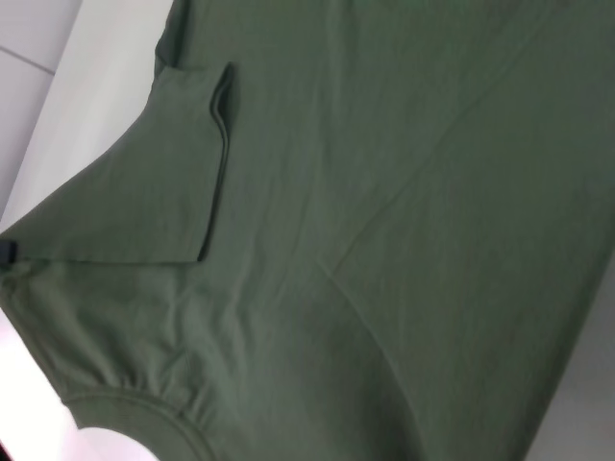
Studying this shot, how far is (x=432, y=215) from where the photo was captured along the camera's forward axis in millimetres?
303

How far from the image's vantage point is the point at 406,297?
0.985 feet

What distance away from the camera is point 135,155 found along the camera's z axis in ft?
1.79

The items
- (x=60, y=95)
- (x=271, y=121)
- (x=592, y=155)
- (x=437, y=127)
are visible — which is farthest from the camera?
(x=60, y=95)

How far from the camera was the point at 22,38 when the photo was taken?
0.81m

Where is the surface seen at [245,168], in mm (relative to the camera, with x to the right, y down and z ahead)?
(-51, -48, 436)

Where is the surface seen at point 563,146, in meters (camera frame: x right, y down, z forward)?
(0.112, -0.038, 0.263)

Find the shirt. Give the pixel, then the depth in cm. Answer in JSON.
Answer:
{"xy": [383, 212], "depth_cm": 32.8}

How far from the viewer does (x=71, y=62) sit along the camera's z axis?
0.79 meters

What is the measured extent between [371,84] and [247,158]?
120 mm

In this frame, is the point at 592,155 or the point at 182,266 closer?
the point at 592,155

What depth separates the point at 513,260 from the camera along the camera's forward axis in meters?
0.27

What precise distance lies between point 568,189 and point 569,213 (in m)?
0.01

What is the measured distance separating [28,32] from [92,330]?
21.24 inches

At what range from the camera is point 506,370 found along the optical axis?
0.830 feet

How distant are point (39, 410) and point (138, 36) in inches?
16.05

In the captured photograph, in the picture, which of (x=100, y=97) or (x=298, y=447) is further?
(x=100, y=97)

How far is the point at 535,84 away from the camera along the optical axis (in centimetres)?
28.1
